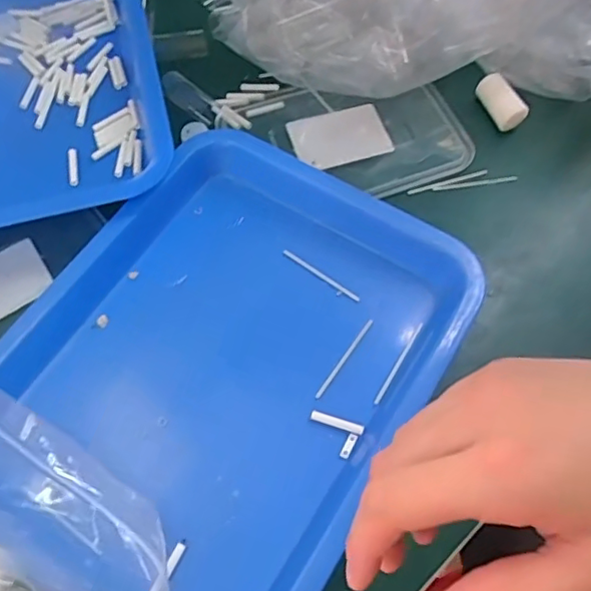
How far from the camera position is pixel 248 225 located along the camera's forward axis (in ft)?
1.342

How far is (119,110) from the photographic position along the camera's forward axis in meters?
0.438

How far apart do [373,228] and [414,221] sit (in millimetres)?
26

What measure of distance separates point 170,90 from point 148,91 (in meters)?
0.043

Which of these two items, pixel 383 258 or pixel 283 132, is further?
pixel 283 132

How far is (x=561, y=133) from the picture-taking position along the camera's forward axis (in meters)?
0.454

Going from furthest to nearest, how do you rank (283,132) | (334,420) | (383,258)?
1. (283,132)
2. (383,258)
3. (334,420)

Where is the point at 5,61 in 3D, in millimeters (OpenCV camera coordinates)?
(-234, -189, 461)

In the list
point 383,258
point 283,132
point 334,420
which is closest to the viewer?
point 334,420

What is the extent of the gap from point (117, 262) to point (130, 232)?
0.022m

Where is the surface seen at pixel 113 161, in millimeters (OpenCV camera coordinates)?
(-130, -96, 415)

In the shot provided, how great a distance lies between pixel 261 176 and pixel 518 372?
239mm

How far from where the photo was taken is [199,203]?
40.6 cm

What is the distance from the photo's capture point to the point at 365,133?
1.476 ft

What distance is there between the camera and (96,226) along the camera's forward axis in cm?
40.6

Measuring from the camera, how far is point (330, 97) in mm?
462

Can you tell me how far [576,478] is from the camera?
181mm

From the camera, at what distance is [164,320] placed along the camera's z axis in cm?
40.6

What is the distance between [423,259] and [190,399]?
7.09 inches

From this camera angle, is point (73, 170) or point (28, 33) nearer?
point (73, 170)

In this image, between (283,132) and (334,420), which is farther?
(283,132)

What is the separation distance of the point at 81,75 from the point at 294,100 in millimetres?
169

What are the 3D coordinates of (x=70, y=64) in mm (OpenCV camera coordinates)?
(-179, -184, 458)
